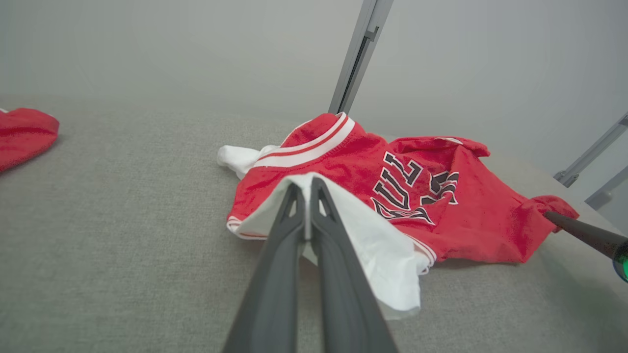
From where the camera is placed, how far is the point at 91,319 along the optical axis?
13.8 centimetres

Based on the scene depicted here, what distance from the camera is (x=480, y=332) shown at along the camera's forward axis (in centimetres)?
19.1

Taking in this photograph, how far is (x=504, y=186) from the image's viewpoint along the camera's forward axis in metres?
0.35

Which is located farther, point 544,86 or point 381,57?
point 544,86

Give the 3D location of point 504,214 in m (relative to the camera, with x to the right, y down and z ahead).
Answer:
(0.246, 0.059, 0.302)

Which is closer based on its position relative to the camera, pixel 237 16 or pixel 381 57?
pixel 237 16

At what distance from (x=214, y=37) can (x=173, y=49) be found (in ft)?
0.34

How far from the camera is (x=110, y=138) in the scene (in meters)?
0.26

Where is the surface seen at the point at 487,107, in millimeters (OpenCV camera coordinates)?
(569, -204, 768)

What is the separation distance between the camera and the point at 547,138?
35.07 inches

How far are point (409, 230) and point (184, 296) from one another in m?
0.19

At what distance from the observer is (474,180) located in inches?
12.75

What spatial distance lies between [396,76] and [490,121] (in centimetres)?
41.3

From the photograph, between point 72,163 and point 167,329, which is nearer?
point 167,329

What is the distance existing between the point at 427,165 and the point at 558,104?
86.5cm

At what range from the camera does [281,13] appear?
537 millimetres

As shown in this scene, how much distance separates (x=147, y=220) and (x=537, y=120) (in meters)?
1.16

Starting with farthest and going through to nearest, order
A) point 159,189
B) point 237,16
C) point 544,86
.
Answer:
point 544,86 > point 237,16 > point 159,189

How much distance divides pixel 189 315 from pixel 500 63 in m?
0.91

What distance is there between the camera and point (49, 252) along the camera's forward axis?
158 millimetres

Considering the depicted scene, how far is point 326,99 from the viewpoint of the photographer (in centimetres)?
68.6

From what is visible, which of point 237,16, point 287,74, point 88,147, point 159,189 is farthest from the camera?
point 287,74

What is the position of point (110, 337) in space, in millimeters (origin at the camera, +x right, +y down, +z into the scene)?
(-121, 100, 134)
